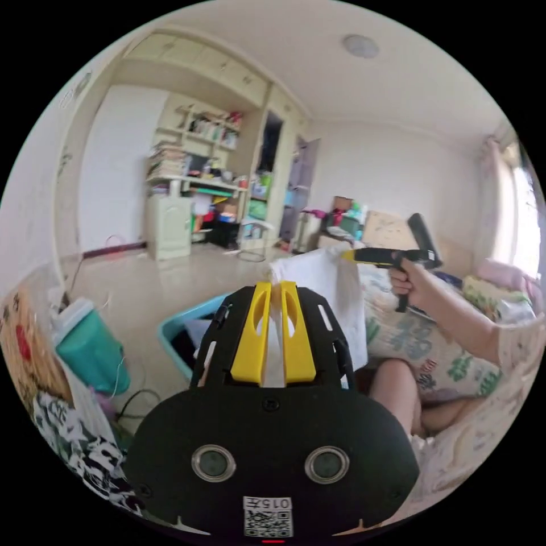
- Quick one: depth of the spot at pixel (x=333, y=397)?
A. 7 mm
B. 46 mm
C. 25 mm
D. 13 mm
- B.
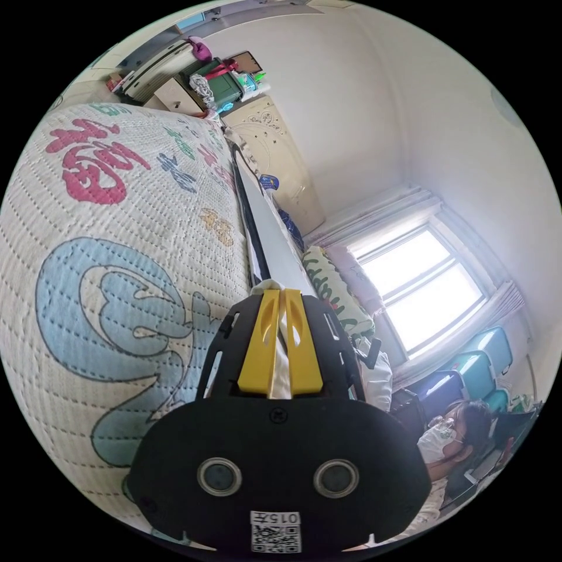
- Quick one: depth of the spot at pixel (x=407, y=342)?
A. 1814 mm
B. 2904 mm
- A.
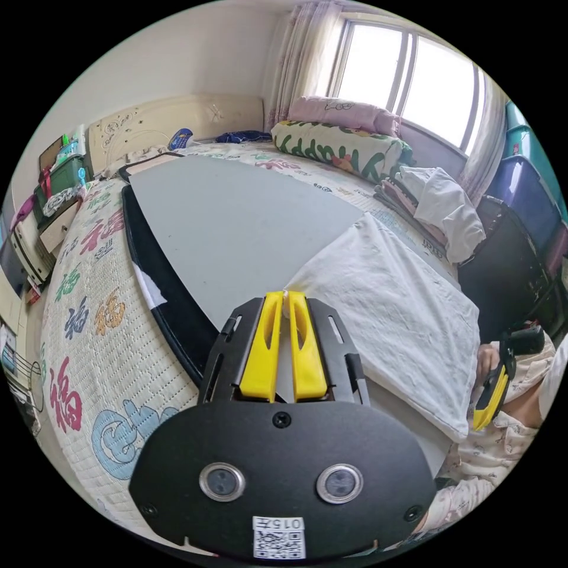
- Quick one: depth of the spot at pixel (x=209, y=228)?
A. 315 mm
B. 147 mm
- A.
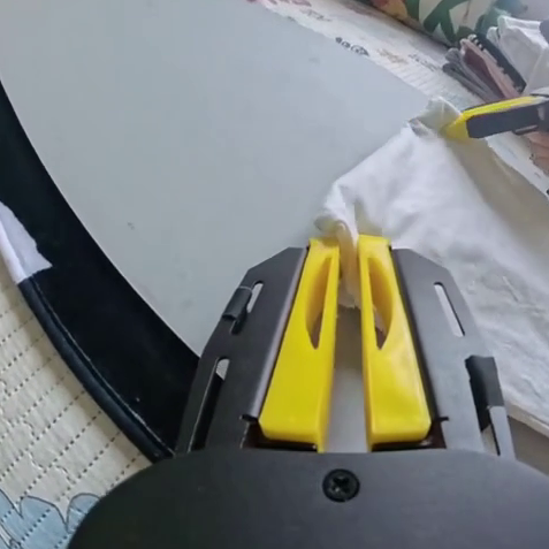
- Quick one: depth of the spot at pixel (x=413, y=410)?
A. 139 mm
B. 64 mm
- B.
